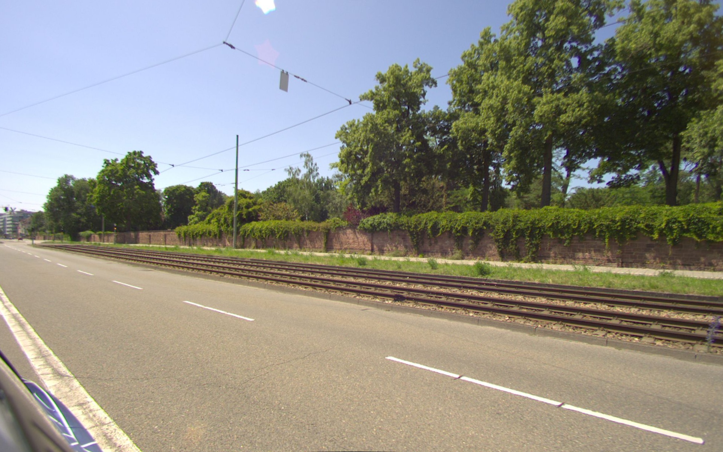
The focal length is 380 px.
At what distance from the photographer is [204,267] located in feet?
56.1

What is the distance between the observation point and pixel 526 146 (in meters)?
22.7

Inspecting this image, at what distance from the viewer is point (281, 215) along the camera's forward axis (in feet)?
126

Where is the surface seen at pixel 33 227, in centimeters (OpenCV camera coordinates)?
(-5637, 41, 6565)

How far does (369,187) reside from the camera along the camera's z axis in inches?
1129

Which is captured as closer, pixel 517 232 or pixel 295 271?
pixel 295 271

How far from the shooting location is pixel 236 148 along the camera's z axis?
129ft

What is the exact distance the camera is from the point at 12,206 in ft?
209

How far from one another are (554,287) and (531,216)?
9.52 metres

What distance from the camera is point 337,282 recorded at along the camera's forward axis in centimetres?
1270

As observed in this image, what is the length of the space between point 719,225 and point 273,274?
59.0 feet

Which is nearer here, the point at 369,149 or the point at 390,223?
the point at 390,223

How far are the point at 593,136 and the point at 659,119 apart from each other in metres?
3.90

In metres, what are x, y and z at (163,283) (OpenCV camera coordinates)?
(-5.91, 1.76, 11.51)

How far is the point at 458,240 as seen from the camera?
2280 centimetres

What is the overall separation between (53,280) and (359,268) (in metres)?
10.8

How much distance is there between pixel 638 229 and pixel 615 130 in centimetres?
778

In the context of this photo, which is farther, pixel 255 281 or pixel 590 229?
pixel 590 229

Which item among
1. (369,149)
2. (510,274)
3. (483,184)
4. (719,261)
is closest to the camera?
(510,274)

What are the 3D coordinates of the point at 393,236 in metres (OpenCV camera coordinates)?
(2.60, 0.78, 26.10)

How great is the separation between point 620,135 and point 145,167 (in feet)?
239

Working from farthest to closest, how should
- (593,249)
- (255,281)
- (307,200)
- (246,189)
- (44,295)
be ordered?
(307,200) > (246,189) > (593,249) > (255,281) > (44,295)

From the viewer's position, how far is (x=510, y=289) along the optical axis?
34.7 feet
